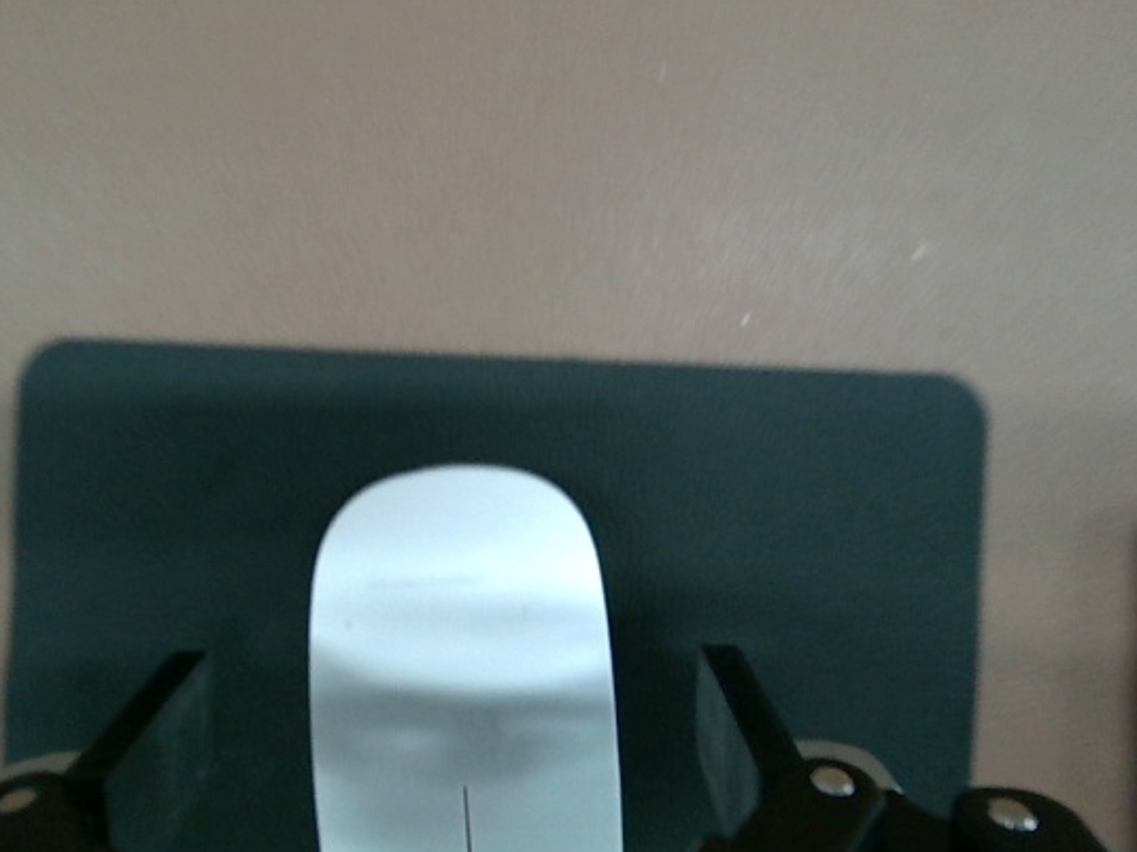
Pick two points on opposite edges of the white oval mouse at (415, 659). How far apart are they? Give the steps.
True size ≈ 5.8 cm
Edges: (309, 659), (611, 659)
Size in the image = 611 − 309 = 302 px
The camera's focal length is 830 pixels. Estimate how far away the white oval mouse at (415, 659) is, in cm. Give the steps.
Depth = focal length × true size / size in the image = 830 × 5.8 / 302 = 15.9 cm
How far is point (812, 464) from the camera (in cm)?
16.9
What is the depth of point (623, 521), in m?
0.17
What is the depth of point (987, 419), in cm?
16.9
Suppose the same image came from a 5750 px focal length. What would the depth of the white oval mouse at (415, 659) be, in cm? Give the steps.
Depth = focal length × true size / size in the image = 5750 × 5.8 / 302 = 110.4 cm
